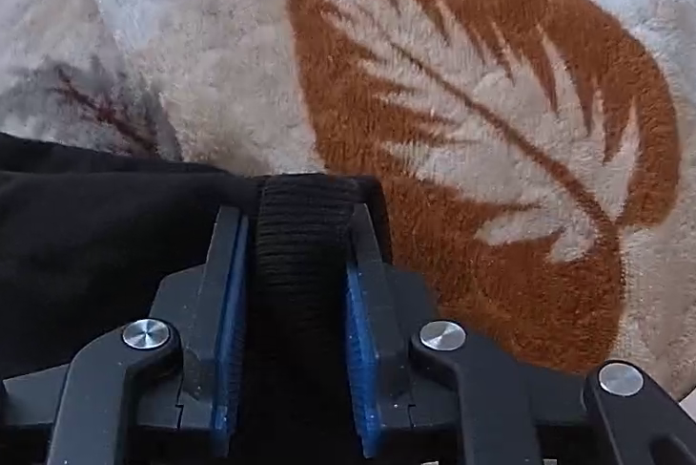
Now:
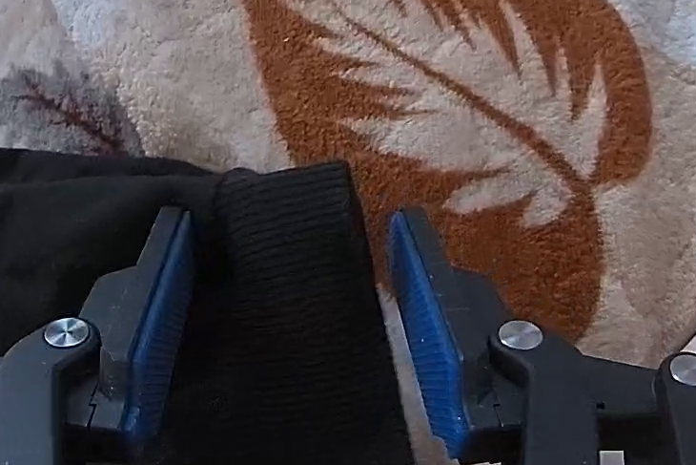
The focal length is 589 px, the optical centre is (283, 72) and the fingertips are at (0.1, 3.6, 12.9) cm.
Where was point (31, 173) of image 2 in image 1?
[62, 166]
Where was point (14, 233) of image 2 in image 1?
[36, 221]
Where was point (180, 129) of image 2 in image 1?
[221, 140]
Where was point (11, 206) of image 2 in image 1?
[37, 195]
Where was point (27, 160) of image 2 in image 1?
[58, 154]
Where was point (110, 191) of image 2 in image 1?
[138, 190]
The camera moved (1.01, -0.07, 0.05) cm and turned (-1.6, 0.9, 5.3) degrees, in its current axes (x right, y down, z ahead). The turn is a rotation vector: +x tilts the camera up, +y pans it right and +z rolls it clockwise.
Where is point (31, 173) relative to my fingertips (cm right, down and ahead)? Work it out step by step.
In image 1: (62, 166)
Lens distortion: too large to triangulate
Estimated depth ≈ 16.4 cm
Right of the camera ≈ -7.6 cm
Down from the camera ≈ 3.0 cm
From the fingertips = (right, down, depth) - fingertips = (-7.6, 3.0, 16.4) - (0.1, 3.6, 12.9) = (-7.7, -0.6, 3.5) cm
Is that point where the fingertips would close? no
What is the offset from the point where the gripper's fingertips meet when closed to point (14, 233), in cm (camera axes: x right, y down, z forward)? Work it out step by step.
In image 1: (36, 221)
Lens distortion: too large to triangulate
Estimated depth ≈ 14.3 cm
Right of the camera ≈ -7.2 cm
Down from the camera ≈ 4.3 cm
From the fingertips = (right, down, depth) - fingertips = (-7.2, 4.3, 14.3) - (0.1, 3.6, 12.9) = (-7.3, 0.7, 1.4) cm
Is that point where the fingertips would close? no
